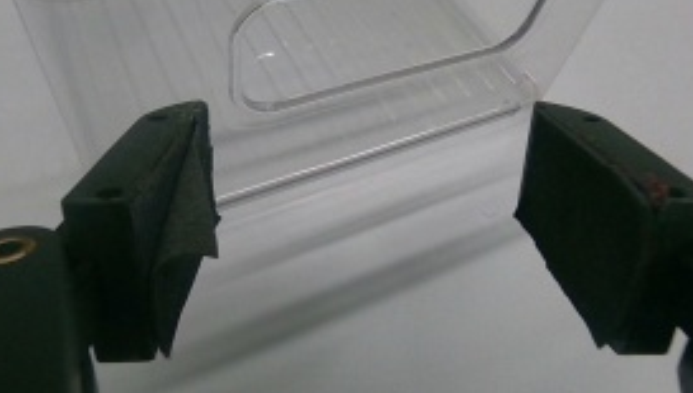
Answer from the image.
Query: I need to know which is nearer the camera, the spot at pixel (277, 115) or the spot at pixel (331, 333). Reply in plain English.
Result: From the camera's viewpoint, the closer of the spot at pixel (277, 115) and the spot at pixel (331, 333) is the spot at pixel (331, 333).
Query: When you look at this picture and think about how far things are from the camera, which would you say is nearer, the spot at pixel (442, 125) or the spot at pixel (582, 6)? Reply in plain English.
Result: Out of the spot at pixel (442, 125) and the spot at pixel (582, 6), closest to the camera is the spot at pixel (582, 6).
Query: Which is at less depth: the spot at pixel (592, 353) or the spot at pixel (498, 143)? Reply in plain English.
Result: In the depth comparison of the spot at pixel (592, 353) and the spot at pixel (498, 143), the closer one is the spot at pixel (592, 353).
